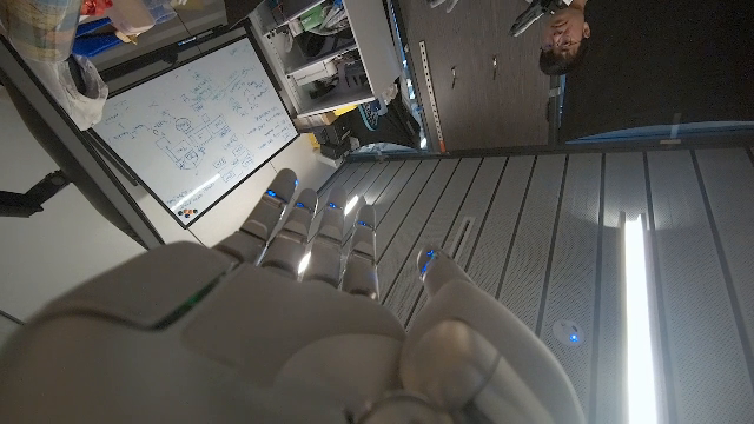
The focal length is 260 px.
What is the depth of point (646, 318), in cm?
112.5
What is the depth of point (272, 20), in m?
2.06
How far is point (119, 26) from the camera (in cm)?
77.1
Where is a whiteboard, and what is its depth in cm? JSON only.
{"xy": [193, 124], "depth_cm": 170.7}
